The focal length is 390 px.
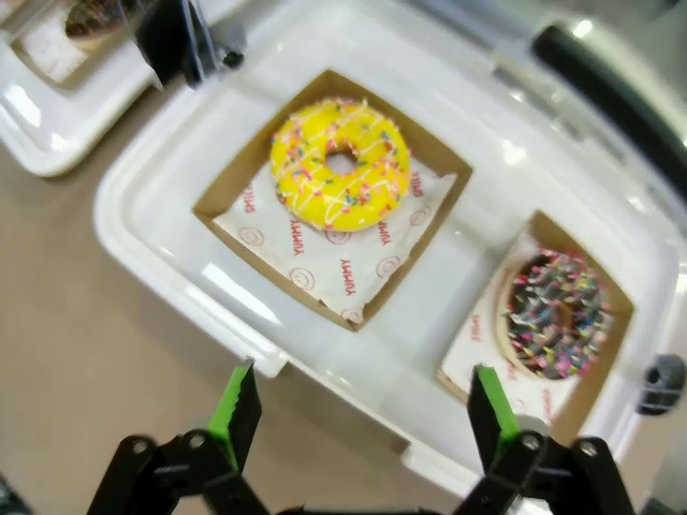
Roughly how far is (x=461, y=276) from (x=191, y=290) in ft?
0.604

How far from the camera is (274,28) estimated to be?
0.911 feet

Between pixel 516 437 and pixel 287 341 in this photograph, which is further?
pixel 287 341

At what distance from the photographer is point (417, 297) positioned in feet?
0.873

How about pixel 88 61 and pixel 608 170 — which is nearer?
pixel 88 61

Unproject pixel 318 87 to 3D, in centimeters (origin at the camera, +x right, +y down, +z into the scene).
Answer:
(-1.8, -12.8, 25.9)

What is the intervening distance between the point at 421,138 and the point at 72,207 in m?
0.273

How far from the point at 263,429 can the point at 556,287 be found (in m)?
0.222

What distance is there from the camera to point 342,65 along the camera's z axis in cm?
28.8

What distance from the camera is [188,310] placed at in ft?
0.748

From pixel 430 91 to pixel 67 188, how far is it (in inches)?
12.19

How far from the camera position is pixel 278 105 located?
0.274 metres

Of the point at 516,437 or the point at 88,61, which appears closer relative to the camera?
the point at 516,437

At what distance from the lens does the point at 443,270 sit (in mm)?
271

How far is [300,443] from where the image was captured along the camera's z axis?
0.809 feet

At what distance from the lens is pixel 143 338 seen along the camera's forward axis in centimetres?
24.6

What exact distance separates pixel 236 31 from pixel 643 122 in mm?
271

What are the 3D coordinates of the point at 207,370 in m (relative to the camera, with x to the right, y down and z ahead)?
(-0.093, 0.071, 0.248)

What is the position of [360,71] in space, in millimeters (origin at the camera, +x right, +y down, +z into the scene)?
(13, -158, 289)

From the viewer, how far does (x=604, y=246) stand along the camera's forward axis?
292 mm

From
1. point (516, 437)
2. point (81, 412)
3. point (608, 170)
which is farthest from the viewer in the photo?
point (608, 170)

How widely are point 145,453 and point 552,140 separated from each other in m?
0.355

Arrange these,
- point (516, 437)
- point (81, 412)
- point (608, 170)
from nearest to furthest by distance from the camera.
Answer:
point (516, 437) < point (81, 412) < point (608, 170)
